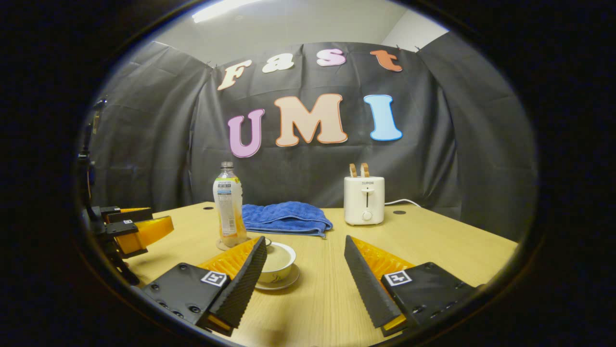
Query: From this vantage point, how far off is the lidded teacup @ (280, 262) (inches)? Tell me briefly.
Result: The lidded teacup @ (280, 262) is at a depth of 7.0 inches.
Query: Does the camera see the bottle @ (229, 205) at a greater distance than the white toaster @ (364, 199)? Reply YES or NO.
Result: NO
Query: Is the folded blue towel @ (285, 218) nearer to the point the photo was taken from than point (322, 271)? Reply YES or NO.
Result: NO
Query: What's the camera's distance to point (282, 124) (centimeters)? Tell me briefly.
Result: The distance from the camera to point (282, 124) is 79.9 centimeters.
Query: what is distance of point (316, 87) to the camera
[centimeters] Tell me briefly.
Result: The depth of point (316, 87) is 76.4 centimeters.
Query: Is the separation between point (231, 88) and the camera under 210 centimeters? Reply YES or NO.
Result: YES
